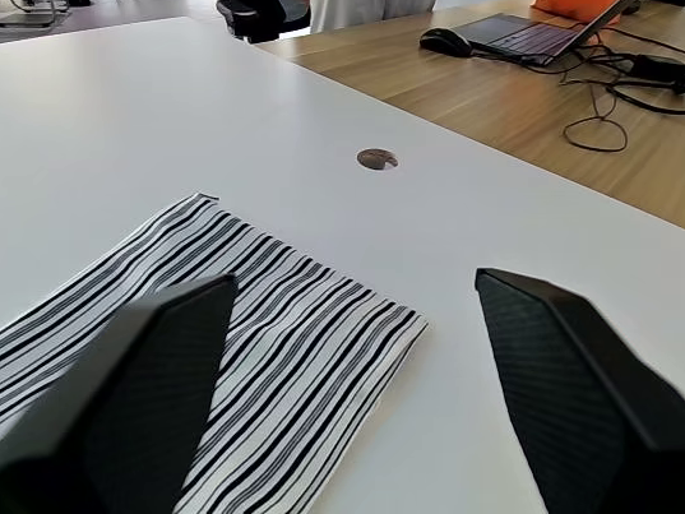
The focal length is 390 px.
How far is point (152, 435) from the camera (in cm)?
6.5
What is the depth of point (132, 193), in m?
0.346
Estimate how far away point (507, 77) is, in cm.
62.6
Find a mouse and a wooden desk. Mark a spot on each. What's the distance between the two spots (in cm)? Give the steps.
Mouse: pixel (447, 40), depth ≈ 69.4 cm
Wooden desk: pixel (683, 171), depth ≈ 43.9 cm
Offset across the image ≈ 35.3 cm
Depth offset = 69.4 − 43.9 = 25.5 cm
Distance = √(offset across the image² + depth offset²) = √(35.3² + 25.5²) = 43.5 cm
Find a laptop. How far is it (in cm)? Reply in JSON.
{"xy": [530, 28], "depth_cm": 82.6}
